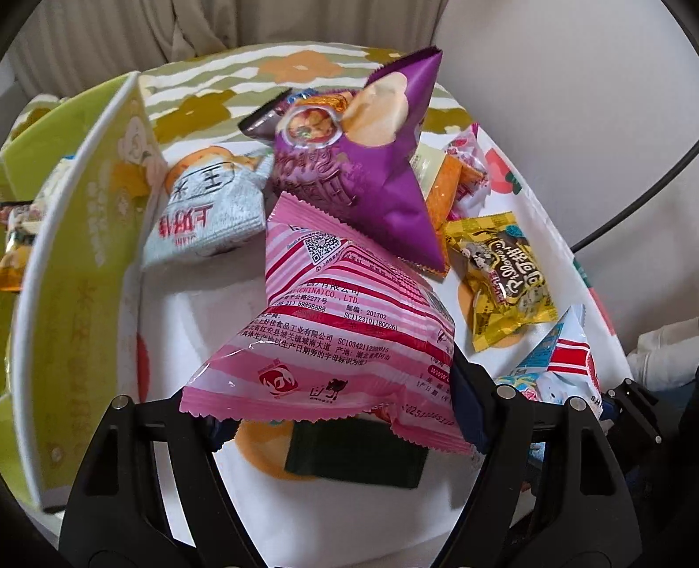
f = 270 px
3D distance between the dark packet seen at (355, 456) and the pink striped bag seen at (350, 332) = 128 millimetres.
the dark packet seen at (355, 456) z-depth = 154 millimetres.
the pink striped bag seen at (350, 332) camera depth = 75 millimetres.
the spot at pixel (562, 219) camera range = 588 millimetres.
the spot at pixel (348, 138) depth estimate = 119 millimetres.
depth to the spot at pixel (144, 195) = 176 millimetres.
the spot at pixel (316, 300) or the spot at pixel (520, 211) farther away = The spot at pixel (520, 211).
